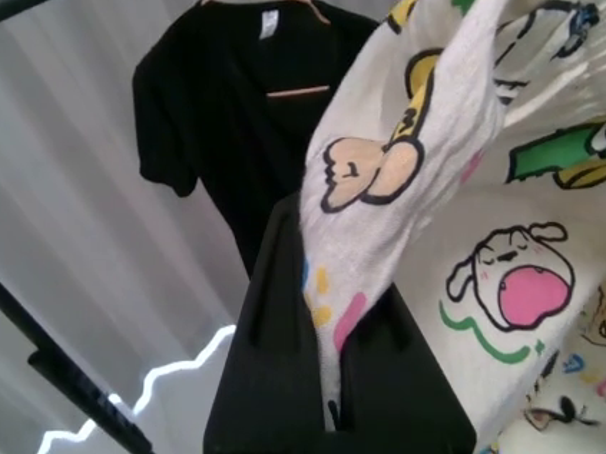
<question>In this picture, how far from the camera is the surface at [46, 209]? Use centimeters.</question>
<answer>106.5 centimeters</answer>
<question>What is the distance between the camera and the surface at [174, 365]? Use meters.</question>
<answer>1.449 meters</answer>
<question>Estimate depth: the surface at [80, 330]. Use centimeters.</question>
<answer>125.4 centimeters</answer>
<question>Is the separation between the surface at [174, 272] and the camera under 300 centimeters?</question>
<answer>yes</answer>
